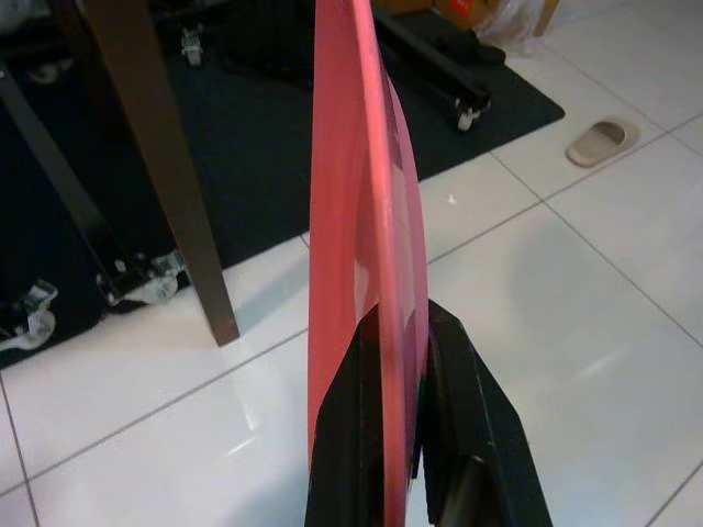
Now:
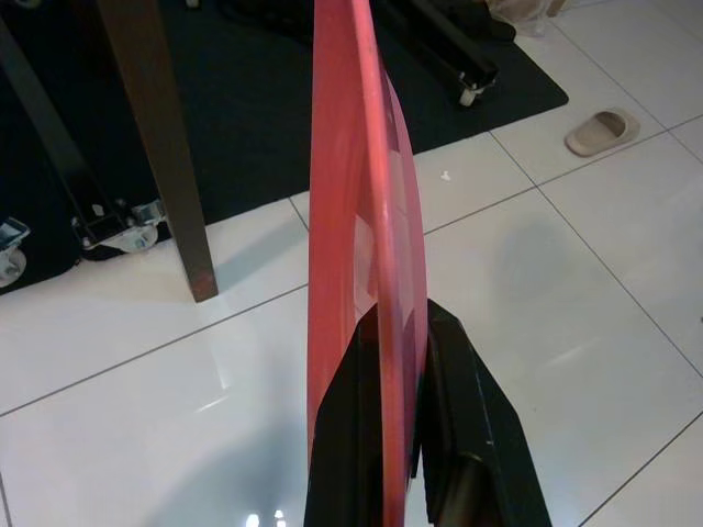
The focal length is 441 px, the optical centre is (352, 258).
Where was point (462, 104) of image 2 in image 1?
[461, 129]
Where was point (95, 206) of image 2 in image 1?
[117, 262]
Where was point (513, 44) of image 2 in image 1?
[504, 66]
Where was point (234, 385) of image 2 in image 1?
[262, 426]
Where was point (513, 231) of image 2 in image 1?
[524, 247]
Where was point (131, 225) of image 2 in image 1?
[152, 277]
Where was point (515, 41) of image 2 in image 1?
[506, 63]
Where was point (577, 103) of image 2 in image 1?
[573, 116]
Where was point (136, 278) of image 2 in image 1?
[160, 327]
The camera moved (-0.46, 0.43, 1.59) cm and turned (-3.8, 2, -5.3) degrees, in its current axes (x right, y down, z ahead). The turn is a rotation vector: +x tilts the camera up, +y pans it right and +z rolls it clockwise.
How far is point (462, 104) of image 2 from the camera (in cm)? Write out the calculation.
In image 1: (461, 129)
Lens distortion: small
With the camera's turn undone = (461, 129) rotated by (3.8, -2, 5.3) degrees = (460, 108)
Shift in y = 108 − 104 = 4 px, too small to triangulate
Depth by eye ≈ 108.0 cm
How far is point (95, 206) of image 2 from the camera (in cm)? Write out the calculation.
In image 1: (117, 262)
Lens distortion: small
With the camera's turn undone = (117, 262) rotated by (3.8, -2, 5.3) degrees = (98, 210)
Shift in y = 210 − 206 = 4 px, too small to triangulate
Depth by eye ≈ 64.2 cm
